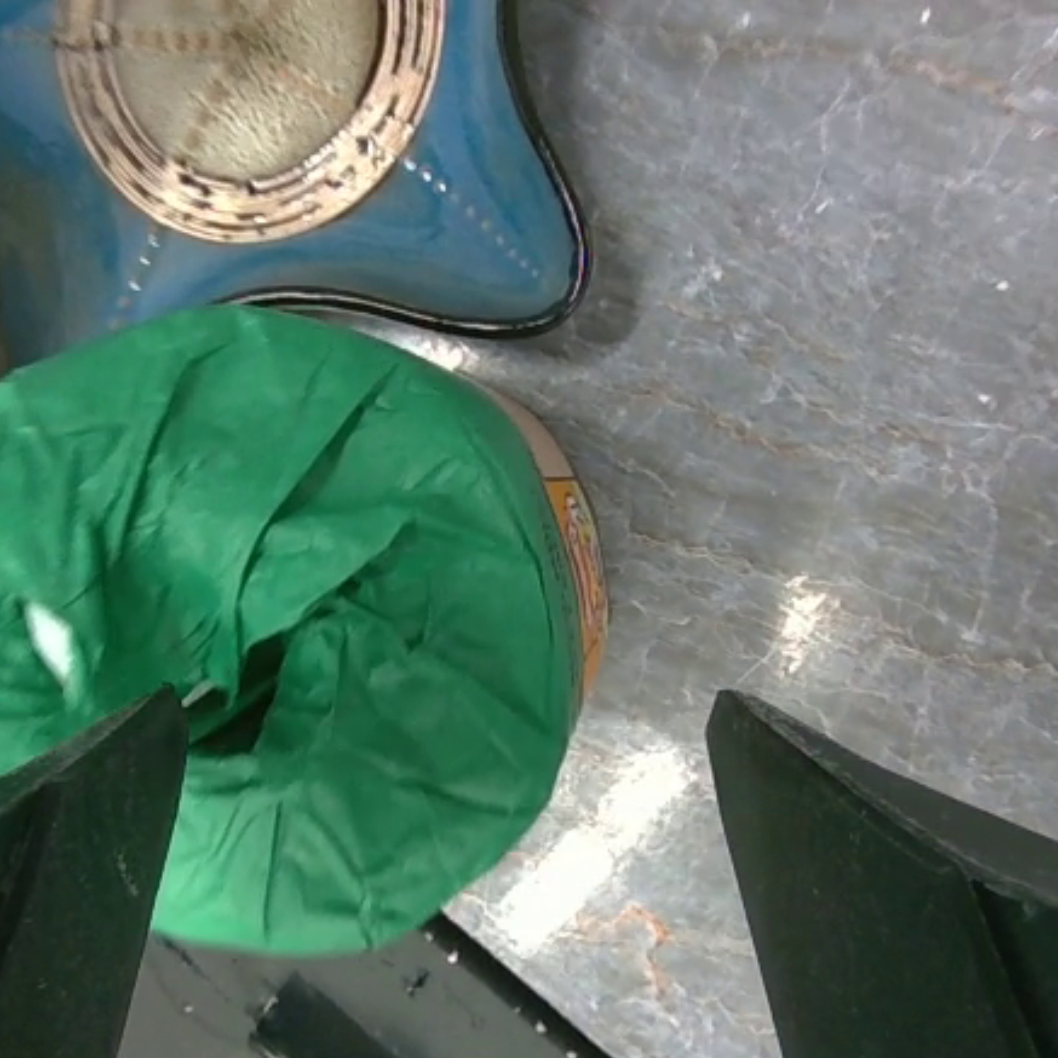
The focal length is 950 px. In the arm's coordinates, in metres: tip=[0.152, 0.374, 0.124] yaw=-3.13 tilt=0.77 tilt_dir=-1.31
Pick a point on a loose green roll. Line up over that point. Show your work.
Loose green roll: pixel (233, 621)
Spot straight below the gripper: (445, 715)
Gap right in the picture ≈ -0.027 m
Gap up in the picture ≈ 0.017 m
Picture right, in the arm's axes = (cos(yaw), sin(yaw)) = (cos(-3.13), sin(-3.13)) = (-1.000, -0.012)
Picture up, in the arm's axes = (-sin(yaw), cos(yaw)) = (0.012, -1.000)
Move = gap right * picture right + gap up * picture up = -0.027 * (-1.000, -0.012) + 0.017 * (0.012, -1.000) = (0.027, -0.017) m
Goal = tip + move = (0.152, 0.374) + (0.027, -0.017) = (0.179, 0.357) m
Length of the move = sqrt(0.027^2 + (-0.017)^2) = 0.032 m
Lined up to begin with (within 0.02 m)? 0.032 >= 0.02, so no
